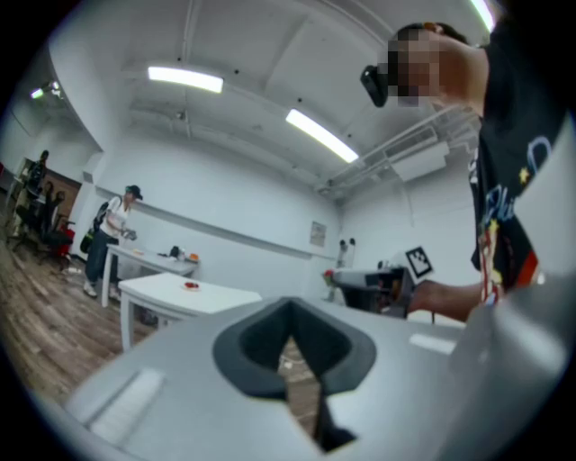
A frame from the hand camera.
The estimated depth of pixel (x=238, y=252) from the camera is 7.9 feet.
Of the pair pixel (x=175, y=301) and pixel (x=285, y=156), the one farther out is pixel (x=285, y=156).
A straight line from pixel (x=380, y=257) to pixel (x=252, y=175) would be 10.0 feet long.
The real-world distance between pixel (x=175, y=301) and pixel (x=185, y=145) is approximately 9.9 feet.
